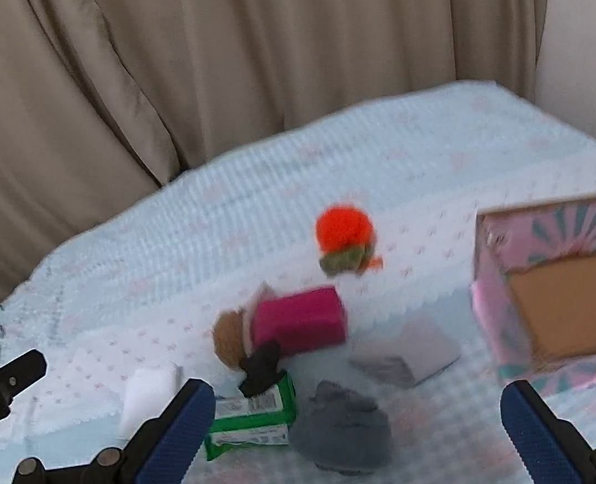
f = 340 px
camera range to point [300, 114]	831 millimeters
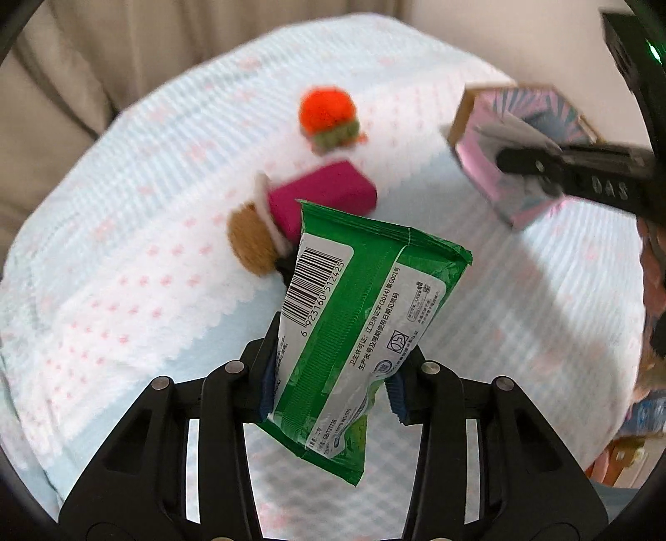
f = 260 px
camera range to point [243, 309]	253 millimeters
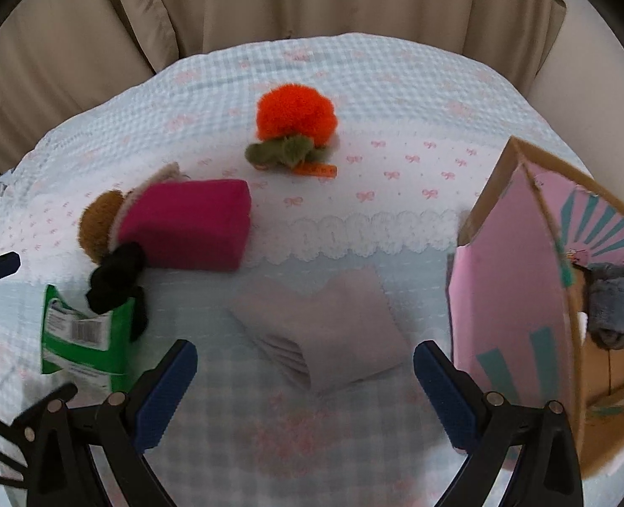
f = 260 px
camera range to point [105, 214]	157 millimeters
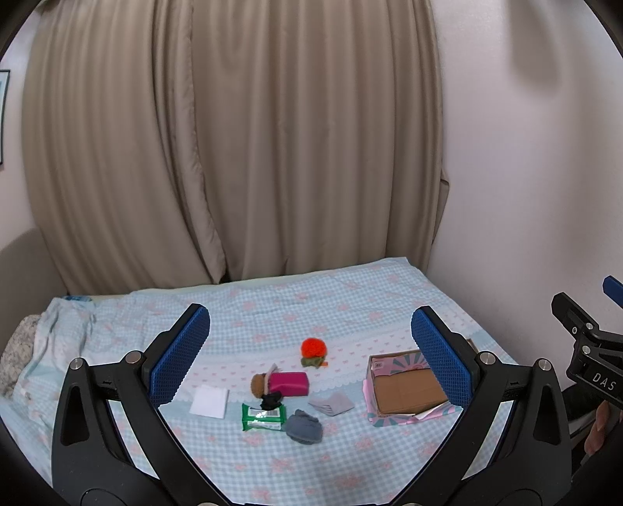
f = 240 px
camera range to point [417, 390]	517 millimeters
